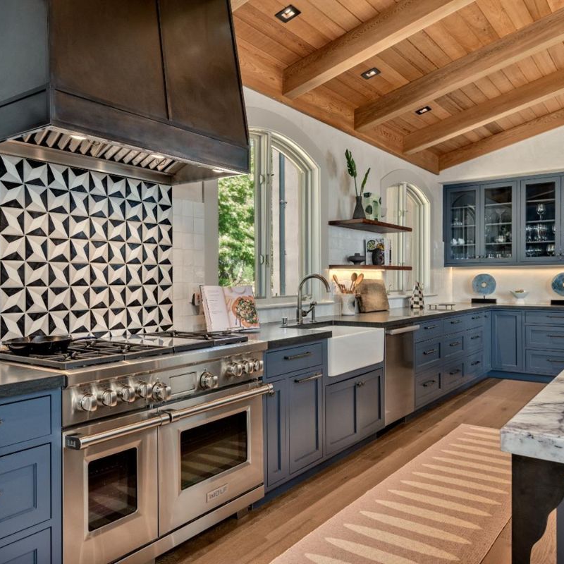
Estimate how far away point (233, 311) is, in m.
3.23
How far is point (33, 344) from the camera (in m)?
2.14
